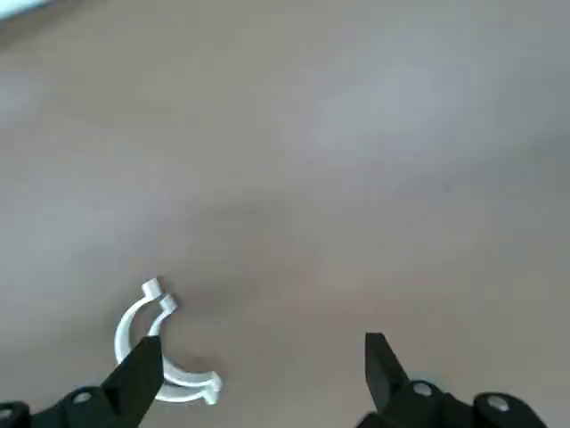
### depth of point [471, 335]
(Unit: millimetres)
490 millimetres

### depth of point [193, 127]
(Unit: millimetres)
454 millimetres

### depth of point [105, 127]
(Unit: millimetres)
457 millimetres

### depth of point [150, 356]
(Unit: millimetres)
128 millimetres

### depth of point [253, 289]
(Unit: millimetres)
485 millimetres

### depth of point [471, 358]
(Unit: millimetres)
494 millimetres

